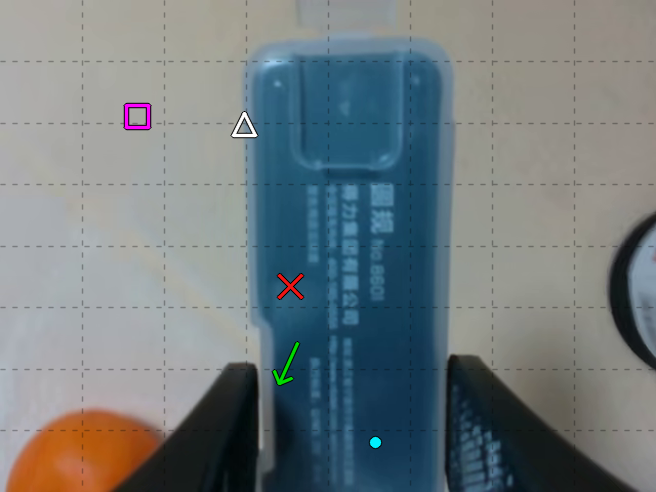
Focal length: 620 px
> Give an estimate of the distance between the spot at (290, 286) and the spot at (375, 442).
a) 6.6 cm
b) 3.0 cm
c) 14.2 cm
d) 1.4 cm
b
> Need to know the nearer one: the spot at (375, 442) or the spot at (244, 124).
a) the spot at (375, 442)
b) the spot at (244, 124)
a
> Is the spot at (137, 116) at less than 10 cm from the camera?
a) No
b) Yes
a
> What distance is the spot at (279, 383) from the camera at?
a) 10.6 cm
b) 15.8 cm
a
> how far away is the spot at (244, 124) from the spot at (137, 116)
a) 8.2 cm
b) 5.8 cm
b
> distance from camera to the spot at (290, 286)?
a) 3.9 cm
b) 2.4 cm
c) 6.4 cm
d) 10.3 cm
d
